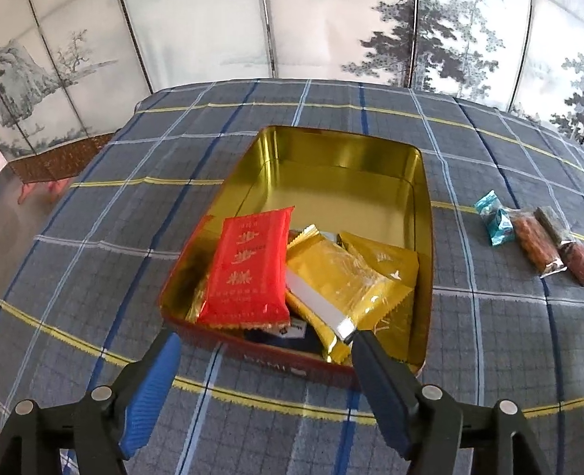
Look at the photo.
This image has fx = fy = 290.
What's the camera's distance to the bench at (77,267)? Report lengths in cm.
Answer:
25.8 cm.
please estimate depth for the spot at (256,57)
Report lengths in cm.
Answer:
91.3 cm.
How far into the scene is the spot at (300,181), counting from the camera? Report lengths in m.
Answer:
0.322 m.
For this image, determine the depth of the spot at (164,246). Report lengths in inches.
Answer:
10.7 in.
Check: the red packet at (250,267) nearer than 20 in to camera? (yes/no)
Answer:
Yes.
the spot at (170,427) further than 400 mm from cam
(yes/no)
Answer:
No.
